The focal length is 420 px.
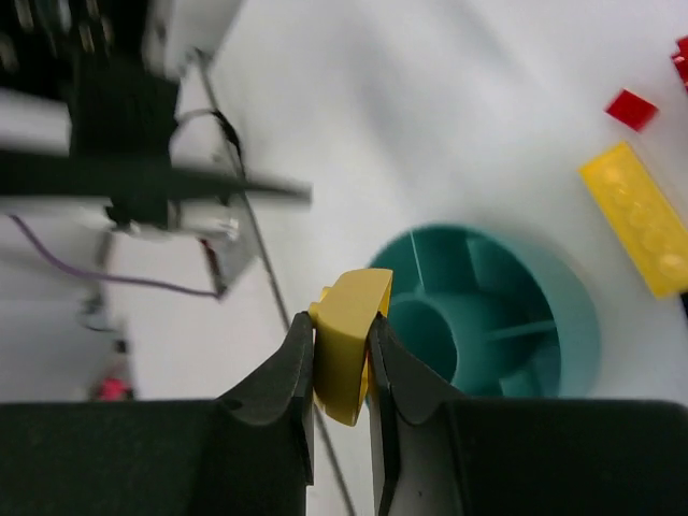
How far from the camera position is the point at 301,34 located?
1.686 feet

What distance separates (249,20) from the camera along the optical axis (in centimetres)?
60.5

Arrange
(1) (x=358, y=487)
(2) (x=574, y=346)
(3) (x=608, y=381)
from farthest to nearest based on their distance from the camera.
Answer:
(1) (x=358, y=487), (3) (x=608, y=381), (2) (x=574, y=346)

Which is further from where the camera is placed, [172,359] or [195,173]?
[172,359]

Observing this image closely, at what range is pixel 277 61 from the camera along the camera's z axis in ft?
1.799

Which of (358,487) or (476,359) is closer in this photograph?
(476,359)

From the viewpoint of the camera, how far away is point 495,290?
30.2 cm

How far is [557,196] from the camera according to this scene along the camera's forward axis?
0.298 m

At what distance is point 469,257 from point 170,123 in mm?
205

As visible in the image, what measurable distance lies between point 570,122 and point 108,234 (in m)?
1.052

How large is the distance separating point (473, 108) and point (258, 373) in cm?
31.9

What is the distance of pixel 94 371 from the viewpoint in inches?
49.06

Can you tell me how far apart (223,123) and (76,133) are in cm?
47.0

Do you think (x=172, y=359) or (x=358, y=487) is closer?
(x=358, y=487)

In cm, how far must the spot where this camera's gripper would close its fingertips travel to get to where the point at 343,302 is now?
0.9

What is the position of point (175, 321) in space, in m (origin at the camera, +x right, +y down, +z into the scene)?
(-0.304, 0.101, 0.728)

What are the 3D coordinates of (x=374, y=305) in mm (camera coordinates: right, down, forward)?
(8, 14, 144)

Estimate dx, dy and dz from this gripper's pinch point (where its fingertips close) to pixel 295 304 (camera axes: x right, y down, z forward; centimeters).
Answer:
(-6.5, 2.8, 35.4)

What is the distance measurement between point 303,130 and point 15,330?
3.332ft

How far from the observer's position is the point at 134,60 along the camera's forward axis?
0.177m

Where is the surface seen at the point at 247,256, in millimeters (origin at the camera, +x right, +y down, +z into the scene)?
(-140, -9, 568)

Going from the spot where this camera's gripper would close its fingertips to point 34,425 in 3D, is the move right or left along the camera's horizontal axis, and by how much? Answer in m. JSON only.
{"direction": "left", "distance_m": 0.022}

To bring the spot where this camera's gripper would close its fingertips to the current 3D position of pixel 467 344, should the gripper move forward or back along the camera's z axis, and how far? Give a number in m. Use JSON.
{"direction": "forward", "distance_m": 0.074}

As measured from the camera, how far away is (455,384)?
0.718 ft

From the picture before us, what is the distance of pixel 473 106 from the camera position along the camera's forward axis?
0.346 metres

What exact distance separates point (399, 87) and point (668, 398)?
0.325m

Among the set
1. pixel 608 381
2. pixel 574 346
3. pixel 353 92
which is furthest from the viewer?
pixel 353 92
